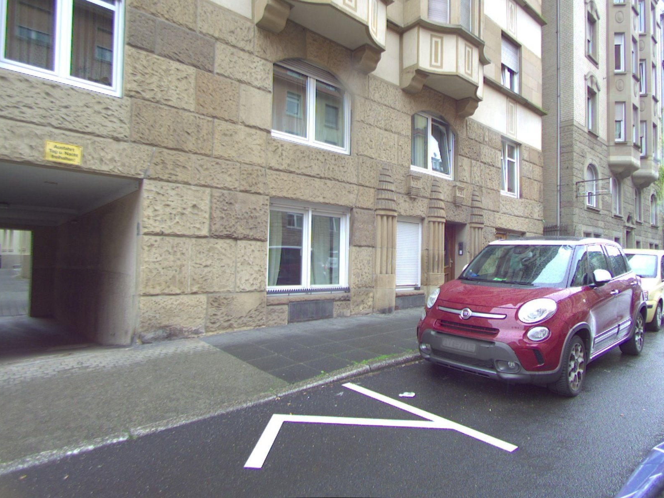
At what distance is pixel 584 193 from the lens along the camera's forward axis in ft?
54.6

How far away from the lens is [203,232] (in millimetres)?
6411

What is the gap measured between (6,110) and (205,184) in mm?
2526

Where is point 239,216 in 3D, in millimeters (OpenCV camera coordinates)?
(-1528, -519, 6797)

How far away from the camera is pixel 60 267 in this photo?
11907mm

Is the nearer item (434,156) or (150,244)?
(150,244)

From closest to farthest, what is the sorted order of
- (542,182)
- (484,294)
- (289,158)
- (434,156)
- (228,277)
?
(484,294)
(228,277)
(289,158)
(434,156)
(542,182)

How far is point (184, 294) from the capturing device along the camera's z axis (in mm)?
6235

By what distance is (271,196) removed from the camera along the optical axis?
291 inches

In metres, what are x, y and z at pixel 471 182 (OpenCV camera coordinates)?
(3.90, -1.79, 11.42)

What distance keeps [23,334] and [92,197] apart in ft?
11.3

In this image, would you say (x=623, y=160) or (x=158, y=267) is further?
(x=623, y=160)

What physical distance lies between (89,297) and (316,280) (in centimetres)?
467

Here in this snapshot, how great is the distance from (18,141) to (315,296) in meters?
4.95

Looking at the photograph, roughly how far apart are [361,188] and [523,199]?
7.36 metres

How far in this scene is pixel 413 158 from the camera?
10.4 meters

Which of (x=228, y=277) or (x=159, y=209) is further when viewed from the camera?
(x=228, y=277)

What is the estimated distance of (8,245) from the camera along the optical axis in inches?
1256

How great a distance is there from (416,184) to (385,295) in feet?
8.75

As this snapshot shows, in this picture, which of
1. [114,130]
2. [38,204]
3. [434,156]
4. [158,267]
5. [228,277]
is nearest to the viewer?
[114,130]

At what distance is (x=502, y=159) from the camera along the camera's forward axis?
12553 millimetres

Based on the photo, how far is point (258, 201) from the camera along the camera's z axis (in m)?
7.05

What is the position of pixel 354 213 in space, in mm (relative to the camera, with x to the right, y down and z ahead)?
(459, -714, 8510)
